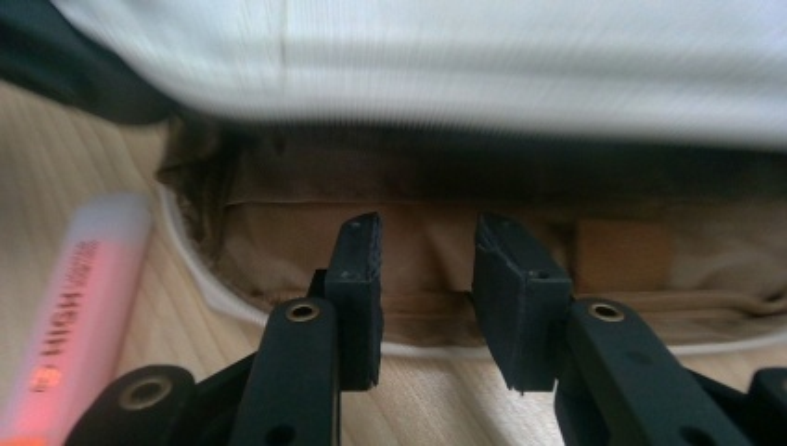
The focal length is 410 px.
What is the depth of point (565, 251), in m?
0.105
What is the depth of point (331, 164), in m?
0.114
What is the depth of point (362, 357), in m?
0.069
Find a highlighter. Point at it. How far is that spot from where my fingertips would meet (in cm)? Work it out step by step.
Where the fingertips would meet: at (424, 246), depth ~ 11.2 cm
Highlighter: at (69, 363), depth ~ 11.4 cm
Forward = object depth - fingertip depth = 11.4 - 11.2 = 0.2 cm
Right of the fingertips ~ -10.1 cm
Down from the fingertips ~ 3.4 cm
Distance = sqrt(forward**2 + right**2 + down**2) = sqrt(0.2**2 + (-10.1)**2 + 3.4**2) = 10.7 cm
